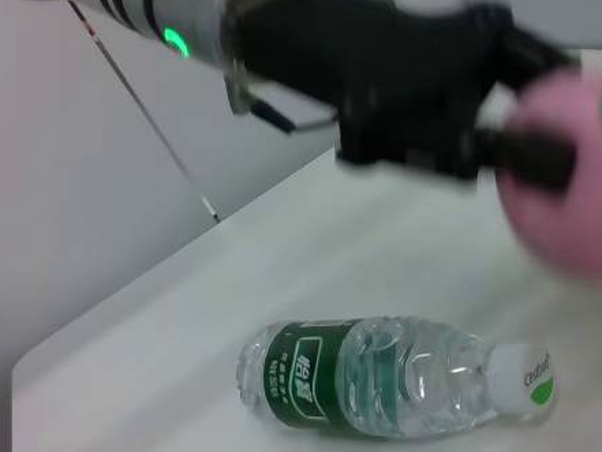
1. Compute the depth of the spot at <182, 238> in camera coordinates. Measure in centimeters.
87.7 centimeters
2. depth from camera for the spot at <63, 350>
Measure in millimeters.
778 millimeters
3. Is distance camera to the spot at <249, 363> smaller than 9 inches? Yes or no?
no
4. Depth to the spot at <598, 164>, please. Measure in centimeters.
27.7 centimeters
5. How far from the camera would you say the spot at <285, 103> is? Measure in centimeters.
87.6 centimeters
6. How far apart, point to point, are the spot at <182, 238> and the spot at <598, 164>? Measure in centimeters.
64.2 centimeters
